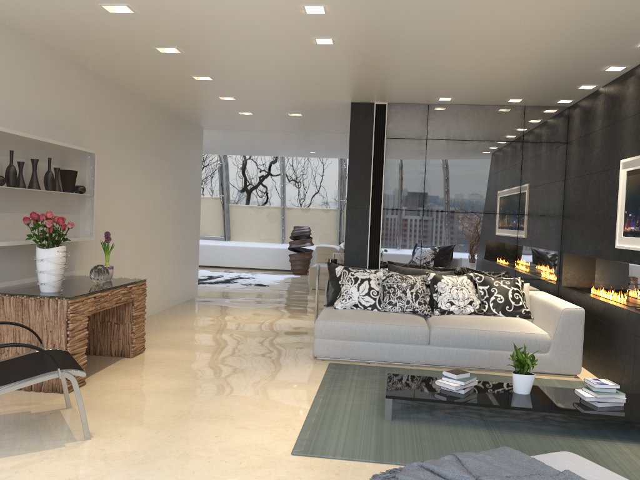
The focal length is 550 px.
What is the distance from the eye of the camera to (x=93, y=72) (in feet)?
19.3

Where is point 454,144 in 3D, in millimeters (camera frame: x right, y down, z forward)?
(1644, -1163, 6766)

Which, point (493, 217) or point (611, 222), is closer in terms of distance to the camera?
point (611, 222)

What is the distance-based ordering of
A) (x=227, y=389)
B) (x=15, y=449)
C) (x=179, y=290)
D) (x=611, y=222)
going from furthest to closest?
(x=179, y=290)
(x=611, y=222)
(x=227, y=389)
(x=15, y=449)

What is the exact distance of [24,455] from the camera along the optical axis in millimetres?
3194

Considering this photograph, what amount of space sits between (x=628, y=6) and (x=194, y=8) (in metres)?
2.94

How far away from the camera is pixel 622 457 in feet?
11.5

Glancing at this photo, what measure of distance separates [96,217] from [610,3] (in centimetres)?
518

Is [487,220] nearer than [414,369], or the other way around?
[414,369]

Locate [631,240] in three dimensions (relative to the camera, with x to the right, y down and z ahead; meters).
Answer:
(2.70, 0.01, 4.79)

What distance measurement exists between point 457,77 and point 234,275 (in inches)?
341

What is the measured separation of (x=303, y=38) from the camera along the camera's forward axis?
4.53 metres

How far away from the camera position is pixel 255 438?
3.58m

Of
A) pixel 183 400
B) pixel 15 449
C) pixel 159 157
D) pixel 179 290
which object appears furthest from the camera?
pixel 179 290

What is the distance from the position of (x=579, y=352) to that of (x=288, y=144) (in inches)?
284

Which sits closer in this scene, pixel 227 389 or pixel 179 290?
pixel 227 389

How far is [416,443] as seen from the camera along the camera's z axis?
11.7ft

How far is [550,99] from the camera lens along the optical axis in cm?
627

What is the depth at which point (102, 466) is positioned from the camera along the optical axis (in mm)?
3095

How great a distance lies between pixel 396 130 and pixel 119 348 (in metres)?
4.03

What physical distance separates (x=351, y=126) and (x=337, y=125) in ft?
5.94

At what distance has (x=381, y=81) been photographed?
5.81 metres

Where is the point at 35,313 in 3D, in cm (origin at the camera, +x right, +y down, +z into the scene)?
(-219, 57, 428)
